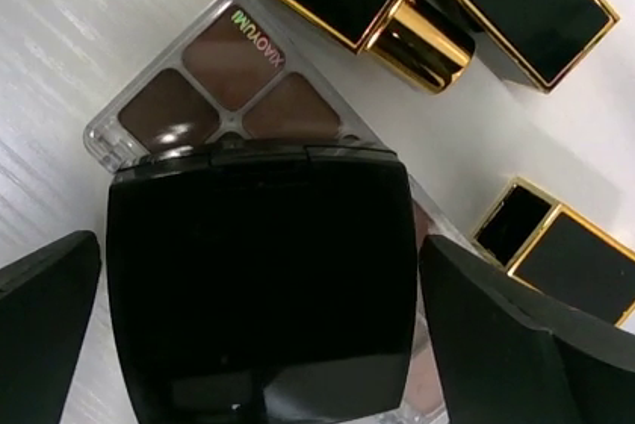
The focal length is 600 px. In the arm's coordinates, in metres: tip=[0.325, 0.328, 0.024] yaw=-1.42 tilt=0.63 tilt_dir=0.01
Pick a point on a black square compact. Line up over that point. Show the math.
Black square compact: at (259, 279)
Going straight down, the gripper lands at: (256, 246)
Offset right in the picture ≈ -0.001 m
Offset up in the picture ≈ 0.004 m
Picture right, in the arm's axes = (cos(yaw), sin(yaw)) = (cos(-1.42), sin(-1.42)) = (0.150, -0.989)
Picture up, in the arm's axes = (-sin(yaw), cos(yaw)) = (0.989, 0.150)
Move = offset right × picture right + offset up × picture up = -0.001 × (0.150, -0.989) + 0.004 × (0.989, 0.150) = (0.004, 0.002) m
Goal = tip + move = (0.325, 0.328) + (0.004, 0.002) = (0.329, 0.330) m
Length of the move = √(0.004² + 0.002²) = 0.004 m
Already lined up (within 0.02 m)? 0.004 < 0.02, so yes
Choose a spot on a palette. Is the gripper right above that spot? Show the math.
Palette: at (221, 74)
Going straight down, the gripper lands at: (256, 246)
Offset right in the picture ≈ -0.008 m
Offset up in the picture ≈ 0.042 m
Picture right, in the arm's axes = (cos(yaw), sin(yaw)) = (cos(-1.42), sin(-1.42)) = (0.150, -0.989)
Picture up, in the arm's axes = (-sin(yaw), cos(yaw)) = (0.989, 0.150)
Move = offset right × picture right + offset up × picture up = -0.008 × (0.150, -0.989) + 0.042 × (0.989, 0.150) = (0.040, 0.014) m
Goal = tip + move = (0.325, 0.328) + (0.040, 0.014) = (0.365, 0.342) m
Length of the move = √(0.040² + 0.014²) = 0.042 m
Lined up (within 0.02 m)? 0.042 ≥ 0.02, so no
